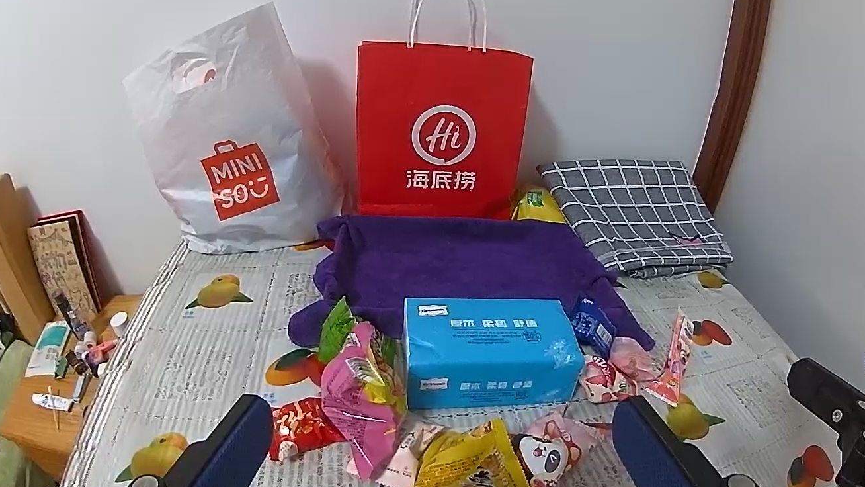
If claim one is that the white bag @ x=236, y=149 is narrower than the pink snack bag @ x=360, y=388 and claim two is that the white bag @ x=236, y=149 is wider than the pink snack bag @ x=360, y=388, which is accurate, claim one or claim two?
claim two
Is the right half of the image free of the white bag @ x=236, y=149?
yes
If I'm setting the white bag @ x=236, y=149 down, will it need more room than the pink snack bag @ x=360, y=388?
yes
